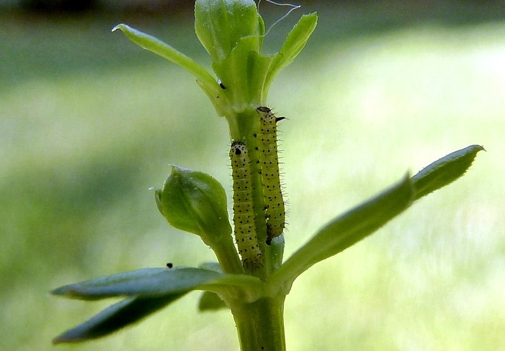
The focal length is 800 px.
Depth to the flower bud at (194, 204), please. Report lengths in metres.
The flower bud at (194, 204) sits about 0.076 m away.
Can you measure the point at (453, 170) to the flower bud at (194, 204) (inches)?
approx 1.0 in
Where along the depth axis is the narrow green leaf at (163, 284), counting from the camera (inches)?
2.7 in from the camera.
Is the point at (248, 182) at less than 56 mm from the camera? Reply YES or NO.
NO.
